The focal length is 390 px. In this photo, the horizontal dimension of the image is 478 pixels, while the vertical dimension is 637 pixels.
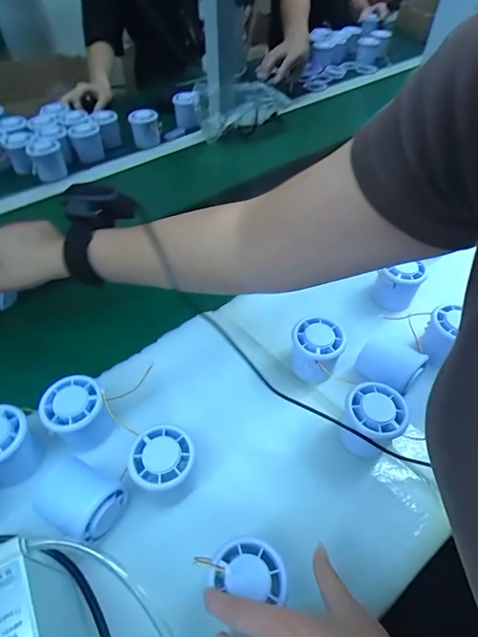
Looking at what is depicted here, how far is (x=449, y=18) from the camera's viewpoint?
1.423 ft

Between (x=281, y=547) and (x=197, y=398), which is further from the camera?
(x=197, y=398)

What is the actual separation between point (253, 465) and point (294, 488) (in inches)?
1.75

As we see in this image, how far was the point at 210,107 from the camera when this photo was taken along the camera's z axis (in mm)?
812

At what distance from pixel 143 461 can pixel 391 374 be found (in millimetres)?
282

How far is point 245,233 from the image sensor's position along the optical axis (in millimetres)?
301

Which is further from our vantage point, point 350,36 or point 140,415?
point 350,36

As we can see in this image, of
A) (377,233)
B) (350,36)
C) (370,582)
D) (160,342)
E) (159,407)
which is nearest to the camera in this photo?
(377,233)

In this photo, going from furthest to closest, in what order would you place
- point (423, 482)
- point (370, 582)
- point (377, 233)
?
point (423, 482) → point (370, 582) → point (377, 233)

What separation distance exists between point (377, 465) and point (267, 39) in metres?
2.052

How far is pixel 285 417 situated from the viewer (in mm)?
420

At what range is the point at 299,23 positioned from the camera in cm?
108.0

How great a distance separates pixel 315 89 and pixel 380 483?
3.236 feet

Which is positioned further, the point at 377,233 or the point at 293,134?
the point at 293,134

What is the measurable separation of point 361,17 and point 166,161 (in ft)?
3.279

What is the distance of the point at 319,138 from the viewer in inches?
41.37

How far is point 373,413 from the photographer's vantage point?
0.361 metres

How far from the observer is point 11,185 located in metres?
0.751

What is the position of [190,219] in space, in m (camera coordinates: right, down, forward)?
(-0.041, -0.083, 0.333)

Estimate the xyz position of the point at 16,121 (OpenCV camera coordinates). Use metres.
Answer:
(-0.432, -0.383, 0.766)

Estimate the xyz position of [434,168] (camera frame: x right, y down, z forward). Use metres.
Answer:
(0.089, -0.068, 0.180)

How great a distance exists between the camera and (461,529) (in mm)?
165

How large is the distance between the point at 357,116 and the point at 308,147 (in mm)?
188
